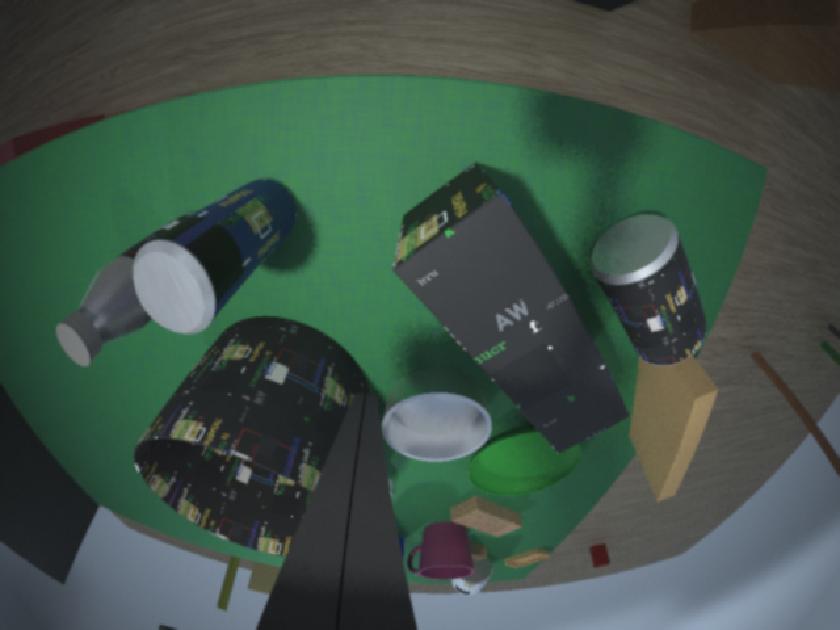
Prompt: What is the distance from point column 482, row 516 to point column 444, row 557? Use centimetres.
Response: 9.4

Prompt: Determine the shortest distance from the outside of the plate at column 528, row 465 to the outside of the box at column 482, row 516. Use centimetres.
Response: 4.1

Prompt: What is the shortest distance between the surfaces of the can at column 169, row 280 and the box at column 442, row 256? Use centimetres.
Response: 8.1

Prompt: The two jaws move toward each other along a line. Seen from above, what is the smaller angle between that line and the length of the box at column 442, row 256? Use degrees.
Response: 50

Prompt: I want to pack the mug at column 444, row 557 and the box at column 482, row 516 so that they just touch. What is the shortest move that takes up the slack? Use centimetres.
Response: 3.1

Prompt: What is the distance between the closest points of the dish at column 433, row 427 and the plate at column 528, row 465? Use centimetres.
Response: 2.6

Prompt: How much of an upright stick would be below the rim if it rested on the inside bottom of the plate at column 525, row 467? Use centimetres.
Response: 1.5

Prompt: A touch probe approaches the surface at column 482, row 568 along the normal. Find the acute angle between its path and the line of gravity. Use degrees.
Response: 90

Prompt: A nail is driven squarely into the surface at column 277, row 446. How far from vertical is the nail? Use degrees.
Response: 87

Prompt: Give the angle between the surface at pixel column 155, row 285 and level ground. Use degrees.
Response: 0

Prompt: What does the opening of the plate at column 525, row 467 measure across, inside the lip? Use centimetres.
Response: 14.2

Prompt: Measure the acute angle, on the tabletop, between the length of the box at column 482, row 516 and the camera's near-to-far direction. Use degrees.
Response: 49

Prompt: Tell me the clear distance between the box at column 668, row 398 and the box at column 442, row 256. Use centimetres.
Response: 5.6

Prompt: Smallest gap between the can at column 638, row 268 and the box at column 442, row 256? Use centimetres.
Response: 2.6

